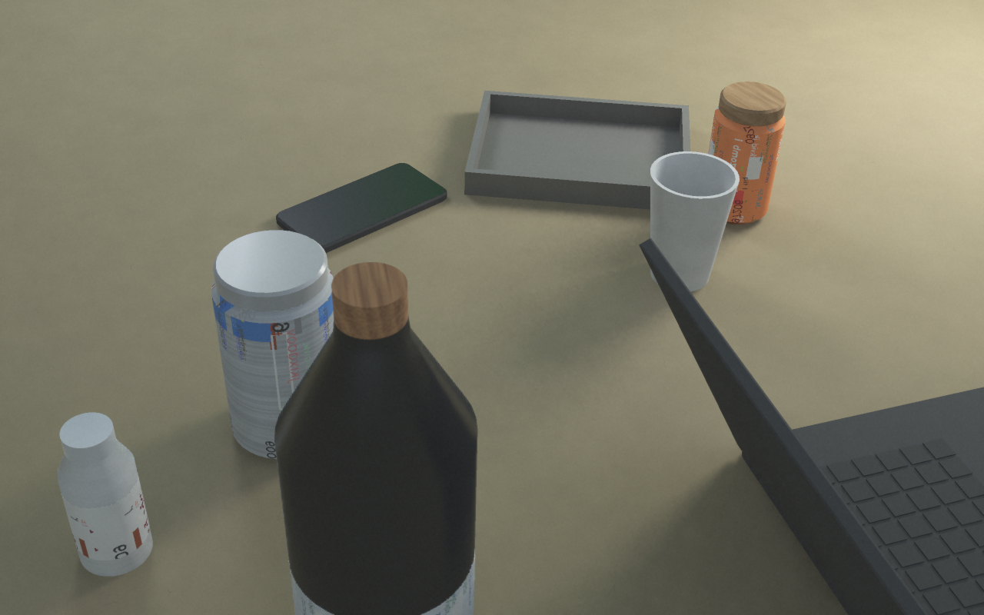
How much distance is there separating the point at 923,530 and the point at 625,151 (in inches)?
19.97

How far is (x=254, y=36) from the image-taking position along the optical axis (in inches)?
52.99

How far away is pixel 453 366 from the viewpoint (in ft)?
2.992

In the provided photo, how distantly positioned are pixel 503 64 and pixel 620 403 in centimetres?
54.6

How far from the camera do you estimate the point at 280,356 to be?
2.515ft

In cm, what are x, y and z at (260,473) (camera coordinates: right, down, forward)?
(-15.8, 11.3, 81.9)

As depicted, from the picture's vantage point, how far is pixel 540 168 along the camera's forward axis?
3.718 ft

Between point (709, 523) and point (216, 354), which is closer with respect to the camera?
point (709, 523)

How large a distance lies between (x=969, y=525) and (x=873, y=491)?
0.062 meters

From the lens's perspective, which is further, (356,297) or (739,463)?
(739,463)

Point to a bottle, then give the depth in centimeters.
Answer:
(102, 496), 70.6 centimeters

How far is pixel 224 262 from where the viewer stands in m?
0.764

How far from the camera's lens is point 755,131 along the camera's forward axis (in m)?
1.010

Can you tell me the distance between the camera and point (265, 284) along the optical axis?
747 millimetres

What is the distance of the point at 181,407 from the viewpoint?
0.870 metres

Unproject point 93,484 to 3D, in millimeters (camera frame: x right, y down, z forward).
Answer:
(-232, 103, 702)

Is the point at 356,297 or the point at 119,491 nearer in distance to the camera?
the point at 356,297

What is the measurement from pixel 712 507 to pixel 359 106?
60.9cm
